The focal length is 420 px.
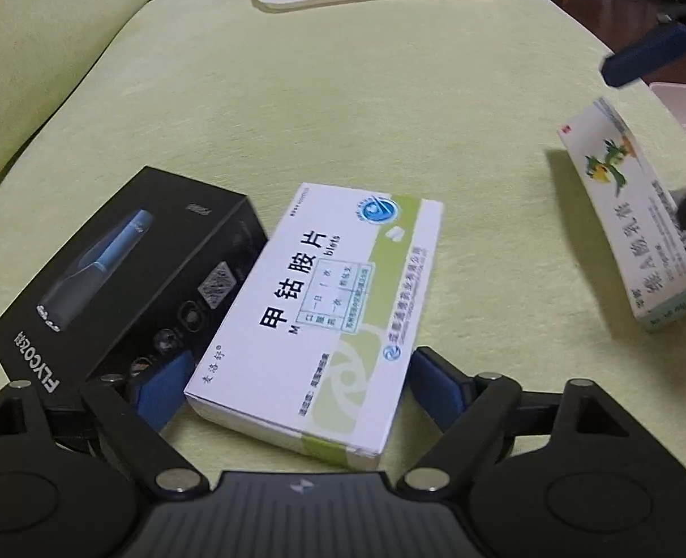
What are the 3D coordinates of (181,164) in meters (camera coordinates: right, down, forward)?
(-0.103, -0.073, 0.252)

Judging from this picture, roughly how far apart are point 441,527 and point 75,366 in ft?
0.422

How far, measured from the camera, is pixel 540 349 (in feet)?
0.510

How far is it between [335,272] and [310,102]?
6.59 inches

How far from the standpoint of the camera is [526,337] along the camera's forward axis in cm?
15.9

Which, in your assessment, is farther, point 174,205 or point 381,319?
point 174,205

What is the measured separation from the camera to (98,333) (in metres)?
0.132

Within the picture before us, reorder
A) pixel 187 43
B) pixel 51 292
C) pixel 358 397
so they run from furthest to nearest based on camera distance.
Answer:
1. pixel 187 43
2. pixel 51 292
3. pixel 358 397

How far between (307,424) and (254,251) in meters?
0.084

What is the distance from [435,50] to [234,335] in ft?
0.906

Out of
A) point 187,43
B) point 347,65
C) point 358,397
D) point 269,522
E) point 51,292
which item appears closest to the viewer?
point 269,522

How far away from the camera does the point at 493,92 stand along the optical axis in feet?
0.852

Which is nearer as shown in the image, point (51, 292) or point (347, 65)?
point (51, 292)

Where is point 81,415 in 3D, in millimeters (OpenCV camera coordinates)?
(-60, 33, 82)

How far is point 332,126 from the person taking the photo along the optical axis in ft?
0.826

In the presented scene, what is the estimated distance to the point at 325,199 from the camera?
0.578 ft

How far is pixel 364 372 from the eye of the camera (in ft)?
0.409

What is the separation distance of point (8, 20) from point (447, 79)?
40.2 cm

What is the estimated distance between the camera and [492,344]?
0.523 ft

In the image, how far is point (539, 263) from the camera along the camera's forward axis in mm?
179

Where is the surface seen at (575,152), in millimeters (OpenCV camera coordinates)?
(124, -65, 193)

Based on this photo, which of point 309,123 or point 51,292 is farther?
point 309,123

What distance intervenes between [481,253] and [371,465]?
0.109m
